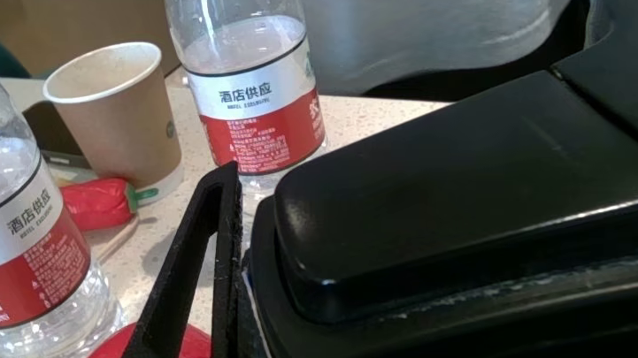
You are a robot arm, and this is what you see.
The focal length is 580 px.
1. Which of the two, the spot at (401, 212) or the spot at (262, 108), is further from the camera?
The spot at (262, 108).
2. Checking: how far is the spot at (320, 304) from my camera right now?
7 centimeters.
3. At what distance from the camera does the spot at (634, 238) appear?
7 centimeters.
